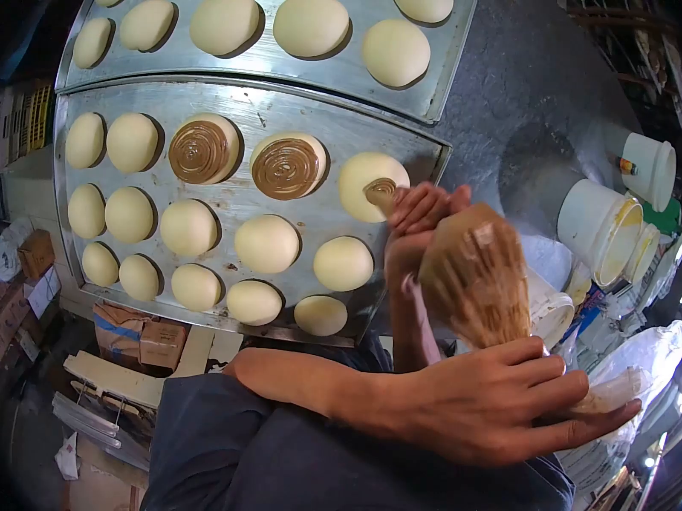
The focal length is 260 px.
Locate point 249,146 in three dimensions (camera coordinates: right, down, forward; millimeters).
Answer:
(-130, -153, 331)

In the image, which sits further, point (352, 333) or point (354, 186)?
point (352, 333)

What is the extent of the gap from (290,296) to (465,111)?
1.461ft

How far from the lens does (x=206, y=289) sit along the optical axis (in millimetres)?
417

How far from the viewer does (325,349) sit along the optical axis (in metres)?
0.491

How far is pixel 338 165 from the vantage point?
1.185ft

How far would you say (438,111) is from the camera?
11.99 inches

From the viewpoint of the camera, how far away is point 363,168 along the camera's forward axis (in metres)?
0.331

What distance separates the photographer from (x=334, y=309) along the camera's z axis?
0.457 metres

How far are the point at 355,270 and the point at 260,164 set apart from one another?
0.210 metres

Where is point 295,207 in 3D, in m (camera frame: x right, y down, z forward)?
(-0.069, -0.072, 0.389)

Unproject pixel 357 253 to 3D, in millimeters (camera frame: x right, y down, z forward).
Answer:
(25, -4, 403)

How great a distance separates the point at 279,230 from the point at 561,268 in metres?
0.737

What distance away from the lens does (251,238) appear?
36.6 cm

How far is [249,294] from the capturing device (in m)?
0.428

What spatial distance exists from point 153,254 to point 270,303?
0.240 metres

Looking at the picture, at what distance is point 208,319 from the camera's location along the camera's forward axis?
0.473 m

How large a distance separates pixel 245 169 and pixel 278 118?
8.7 cm

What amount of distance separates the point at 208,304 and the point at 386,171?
37.1cm
